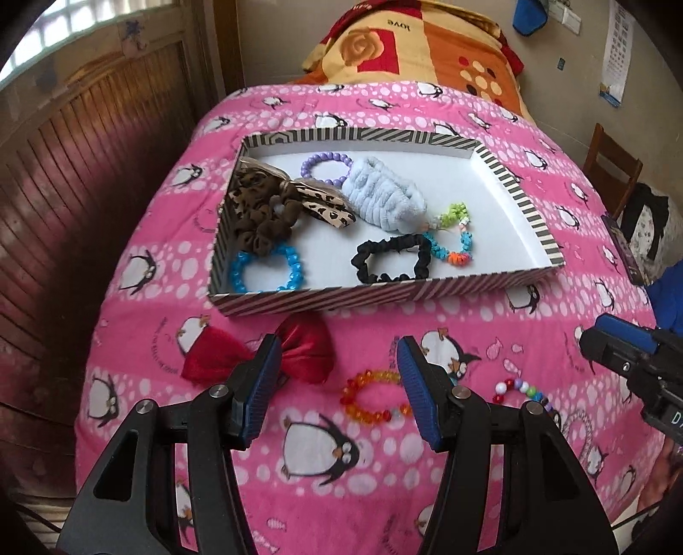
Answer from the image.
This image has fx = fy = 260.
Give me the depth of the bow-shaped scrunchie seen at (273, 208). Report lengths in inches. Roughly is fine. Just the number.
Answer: 9
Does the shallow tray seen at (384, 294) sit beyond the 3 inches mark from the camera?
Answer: Yes.
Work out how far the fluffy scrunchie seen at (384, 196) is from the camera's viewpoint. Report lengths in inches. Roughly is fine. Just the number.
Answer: 9
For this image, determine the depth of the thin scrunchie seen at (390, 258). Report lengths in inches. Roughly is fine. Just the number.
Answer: 9
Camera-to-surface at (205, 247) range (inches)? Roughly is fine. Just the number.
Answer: 9
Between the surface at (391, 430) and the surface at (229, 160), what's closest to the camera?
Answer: surface at (391, 430)
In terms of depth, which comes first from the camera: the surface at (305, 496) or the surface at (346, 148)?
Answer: surface at (305, 496)
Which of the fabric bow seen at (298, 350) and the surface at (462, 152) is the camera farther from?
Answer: surface at (462, 152)
